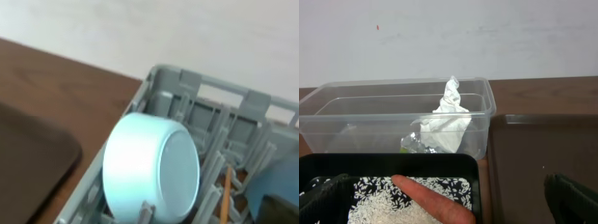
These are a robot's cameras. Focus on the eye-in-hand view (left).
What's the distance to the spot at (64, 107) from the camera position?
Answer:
Its depth is about 0.54 metres.
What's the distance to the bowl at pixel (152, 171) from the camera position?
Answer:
Its depth is about 0.30 metres.
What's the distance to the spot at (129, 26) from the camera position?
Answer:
Its depth is about 0.62 metres.
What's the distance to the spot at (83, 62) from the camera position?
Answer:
Its depth is about 0.68 metres.
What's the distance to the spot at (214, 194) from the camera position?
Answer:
Its depth is about 0.33 metres.
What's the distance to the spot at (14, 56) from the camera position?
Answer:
Its depth is about 0.63 metres.
